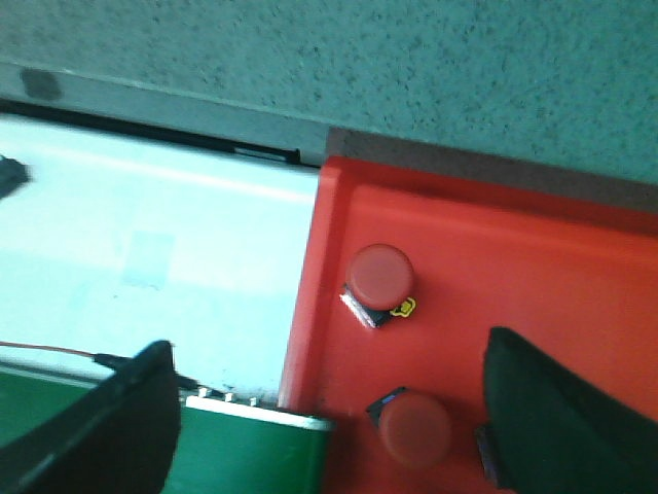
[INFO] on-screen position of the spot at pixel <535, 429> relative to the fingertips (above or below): below
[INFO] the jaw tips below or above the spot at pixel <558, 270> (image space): below
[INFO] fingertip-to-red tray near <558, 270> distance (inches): 11
